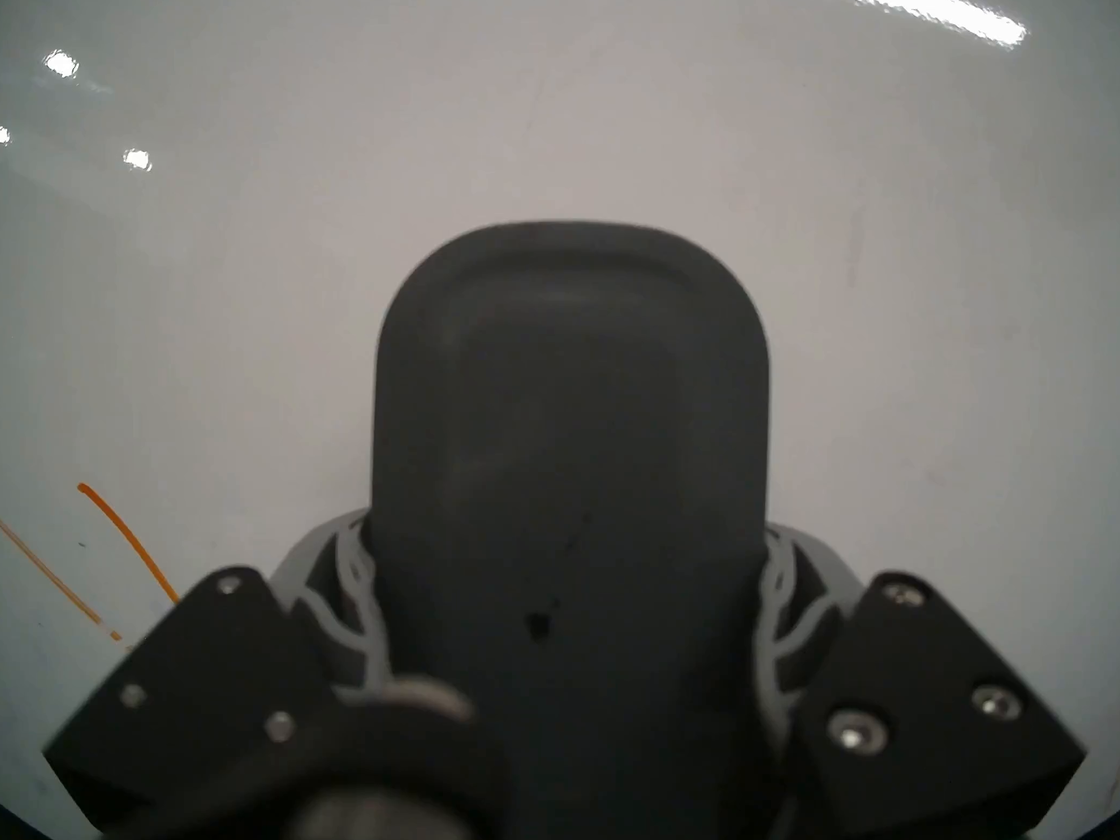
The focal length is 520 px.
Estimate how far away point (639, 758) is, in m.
0.095
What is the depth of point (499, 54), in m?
0.229
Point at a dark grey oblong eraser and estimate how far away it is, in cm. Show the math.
Location: (568, 423)
Edge pixels: (370, 549), (762, 566)
Apparent span = sqrt((762 - 370)^2 + (566 - 549)^2) = 392 px
Real span: about 7.5 cm
Distance from the camera = focal length * real span / apparent span = 520 * 7.5 / 392 = 9.9 cm
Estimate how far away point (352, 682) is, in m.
0.071
